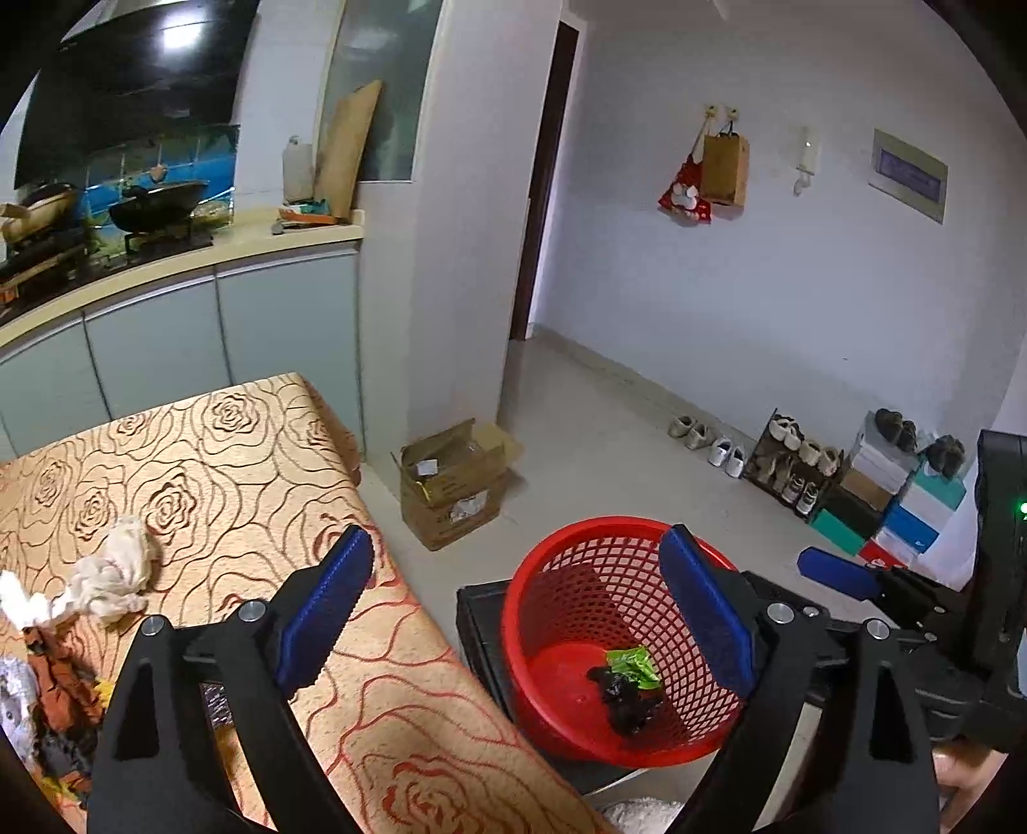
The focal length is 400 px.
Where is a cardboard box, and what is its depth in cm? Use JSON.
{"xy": [450, 481], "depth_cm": 96.2}
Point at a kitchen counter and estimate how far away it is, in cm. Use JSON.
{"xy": [193, 263], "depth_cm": 60.6}
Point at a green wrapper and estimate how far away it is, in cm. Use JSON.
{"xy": [633, 661], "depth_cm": 33.2}
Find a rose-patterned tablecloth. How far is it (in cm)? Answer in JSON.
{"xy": [257, 462], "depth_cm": 29.6}
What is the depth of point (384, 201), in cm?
76.7
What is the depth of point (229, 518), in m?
0.240
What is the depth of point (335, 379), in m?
1.053
